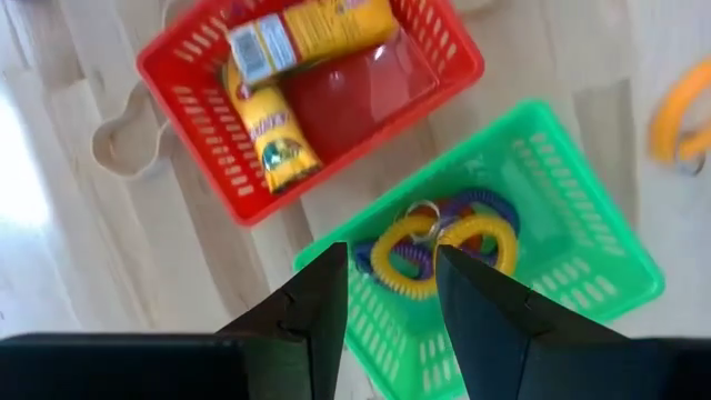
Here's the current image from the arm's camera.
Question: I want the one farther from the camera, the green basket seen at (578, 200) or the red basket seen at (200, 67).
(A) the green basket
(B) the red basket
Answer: (B) the red basket

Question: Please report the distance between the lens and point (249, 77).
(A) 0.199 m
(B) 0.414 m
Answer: (A) 0.199 m

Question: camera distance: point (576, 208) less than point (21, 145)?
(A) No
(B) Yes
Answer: (B) Yes

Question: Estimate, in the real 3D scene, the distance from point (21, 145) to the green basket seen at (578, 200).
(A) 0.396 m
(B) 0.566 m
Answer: (A) 0.396 m

